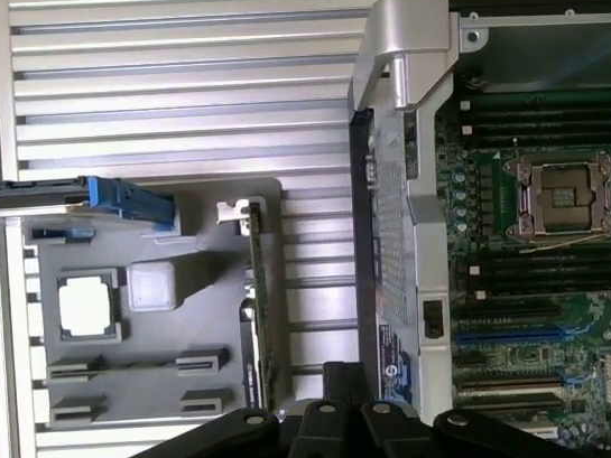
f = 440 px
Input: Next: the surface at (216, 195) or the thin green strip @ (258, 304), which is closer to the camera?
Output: The thin green strip @ (258, 304)
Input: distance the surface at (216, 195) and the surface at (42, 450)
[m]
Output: 0.284 meters
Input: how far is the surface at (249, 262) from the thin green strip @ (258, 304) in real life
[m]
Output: 0.077 meters
